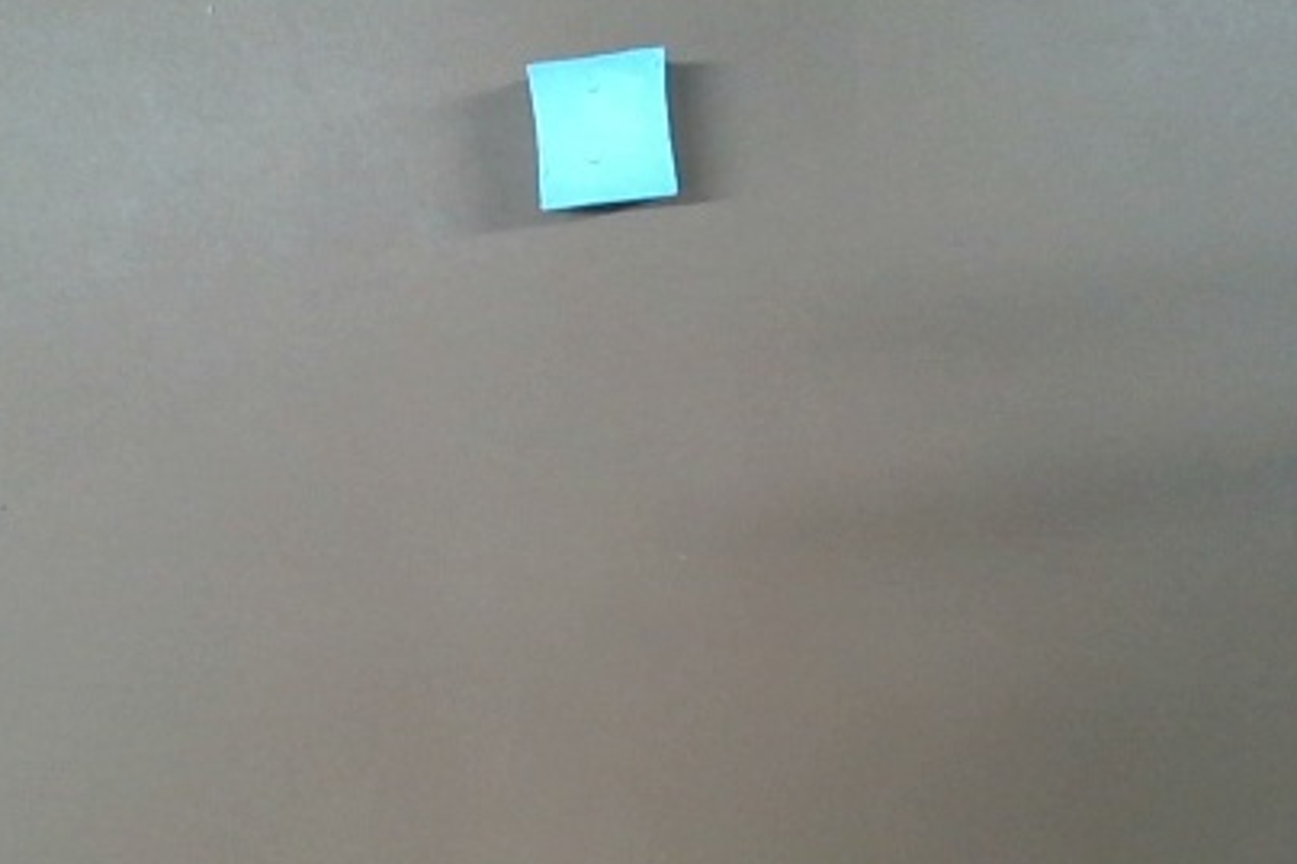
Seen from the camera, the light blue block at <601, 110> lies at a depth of 53.2 centimetres.
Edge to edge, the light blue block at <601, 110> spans 5.6 centimetres.
